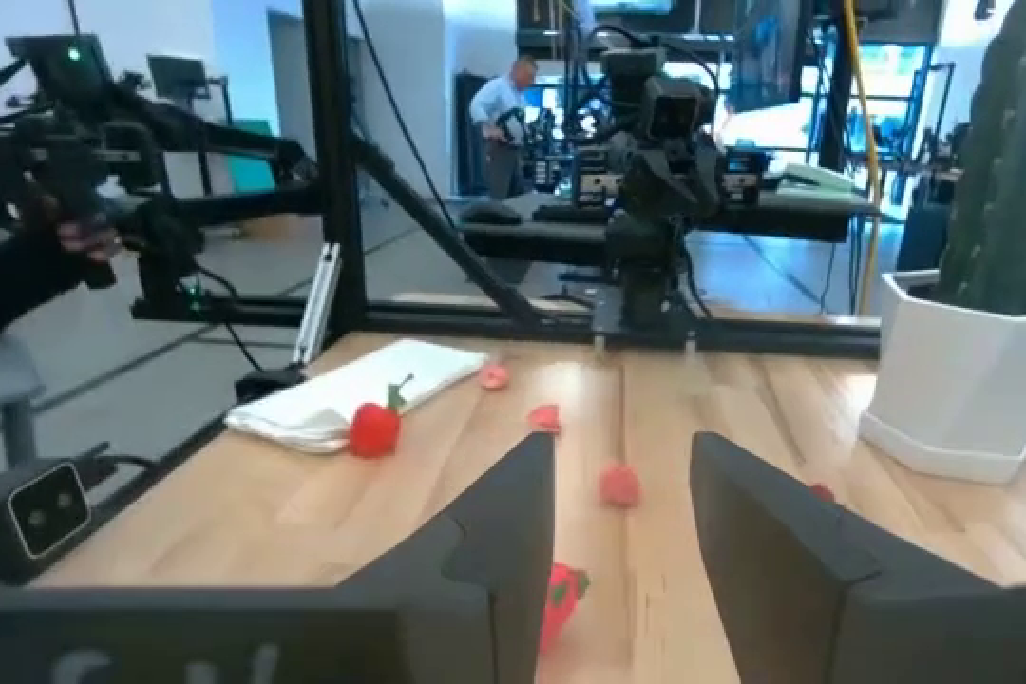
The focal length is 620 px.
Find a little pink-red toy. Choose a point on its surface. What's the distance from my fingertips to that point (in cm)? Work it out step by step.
Where the fingertips would meet: pixel (633, 449), depth: about 10.9 cm
Little pink-red toy: pixel (570, 580), depth: about 30.9 cm
Forward = object depth - fingertip depth = 30.9 - 10.9 = 20.0 cm
Right of the fingertips: about -1.2 cm
Down from the fingertips: about 10.0 cm
Distance = sqrt(forward^2 + right^2 + down^2) = sqrt(20.0^2 + (-1.2)^2 + 10.0^2) = 22.4 cm
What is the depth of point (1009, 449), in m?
0.471
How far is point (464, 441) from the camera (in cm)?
51.2
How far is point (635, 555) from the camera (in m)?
0.383
